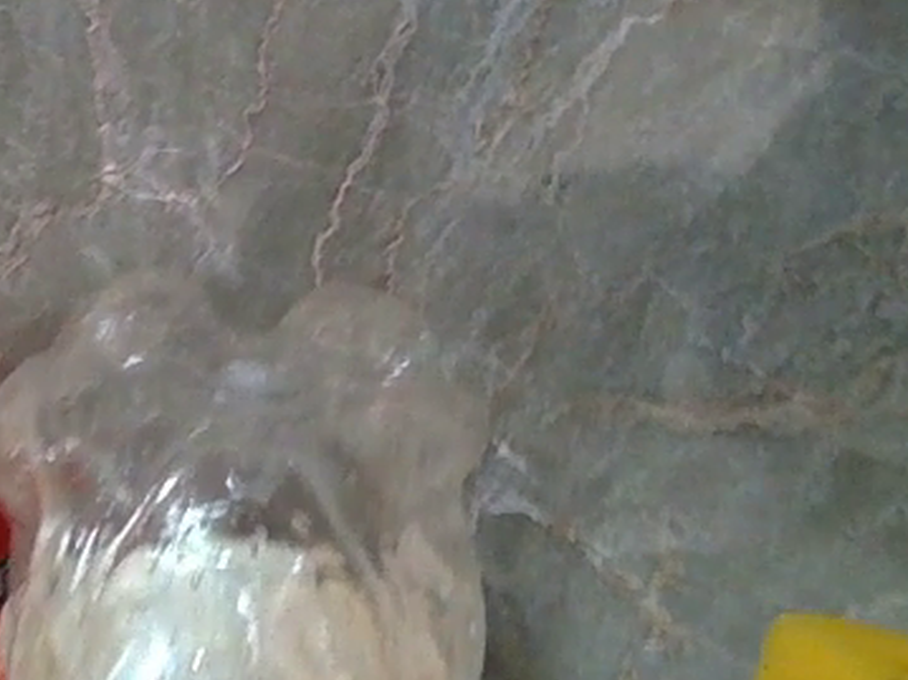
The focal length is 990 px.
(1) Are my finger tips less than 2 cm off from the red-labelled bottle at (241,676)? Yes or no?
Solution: yes
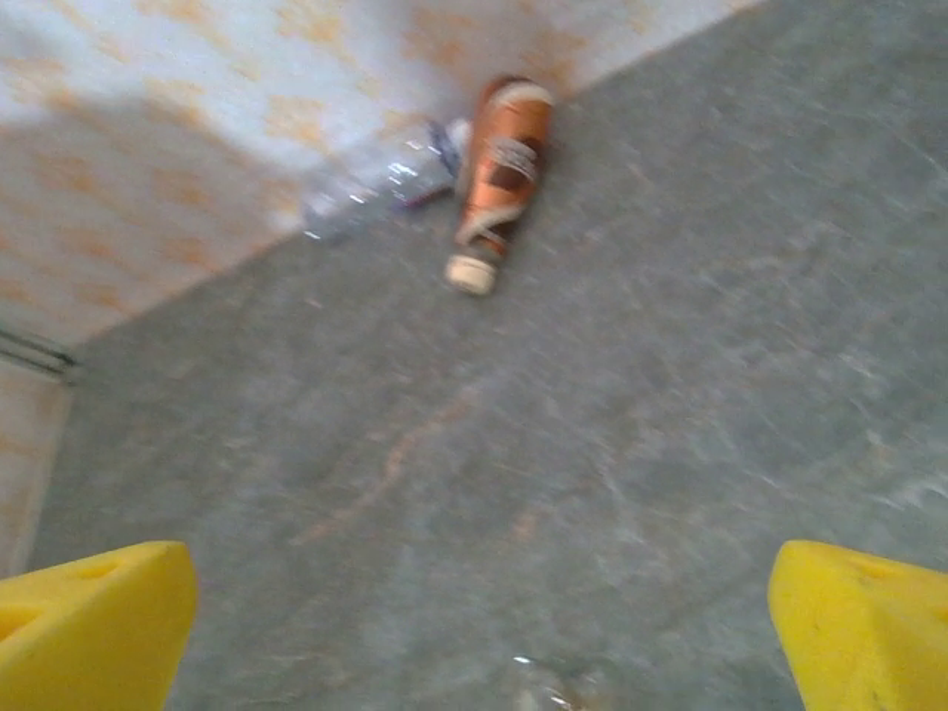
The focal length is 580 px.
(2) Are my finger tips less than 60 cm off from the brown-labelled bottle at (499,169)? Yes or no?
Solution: yes
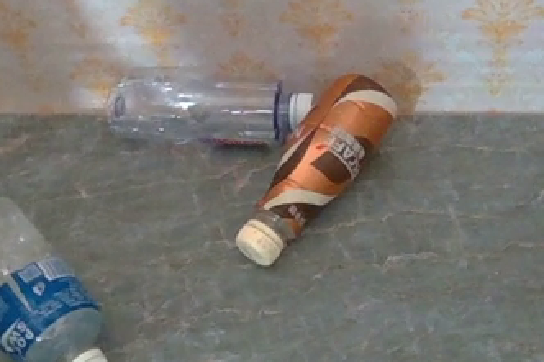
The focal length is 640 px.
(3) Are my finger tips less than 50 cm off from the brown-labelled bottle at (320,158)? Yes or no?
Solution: yes
